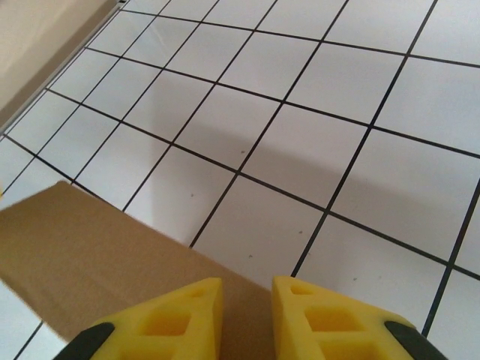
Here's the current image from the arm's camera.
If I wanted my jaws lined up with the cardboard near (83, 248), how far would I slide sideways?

7.1 cm left.

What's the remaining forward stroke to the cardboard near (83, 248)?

Approximately 3.5 cm.

